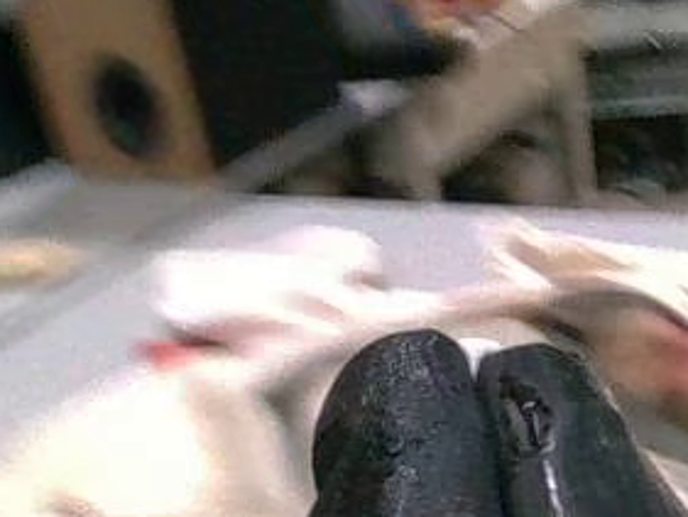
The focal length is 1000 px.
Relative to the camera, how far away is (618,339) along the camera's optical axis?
371 mm

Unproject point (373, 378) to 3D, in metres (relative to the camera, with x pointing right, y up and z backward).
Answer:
(0.003, -0.010, -0.084)

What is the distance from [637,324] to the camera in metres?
0.367

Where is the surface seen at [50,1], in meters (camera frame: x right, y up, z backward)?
(-0.296, 0.259, -1.026)

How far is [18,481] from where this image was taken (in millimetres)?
380

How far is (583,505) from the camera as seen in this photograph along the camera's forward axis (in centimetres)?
6.6

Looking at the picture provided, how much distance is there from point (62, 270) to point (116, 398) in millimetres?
482

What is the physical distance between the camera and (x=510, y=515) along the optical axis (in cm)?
6.9

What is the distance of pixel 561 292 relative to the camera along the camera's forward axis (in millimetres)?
397

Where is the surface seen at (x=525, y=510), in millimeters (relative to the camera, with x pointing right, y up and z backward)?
(13, -17, -67)

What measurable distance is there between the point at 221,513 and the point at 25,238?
2.244 ft

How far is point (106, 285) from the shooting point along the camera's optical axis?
82.2 cm

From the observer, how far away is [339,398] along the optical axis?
0.280ft

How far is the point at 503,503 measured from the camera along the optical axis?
0.232 feet
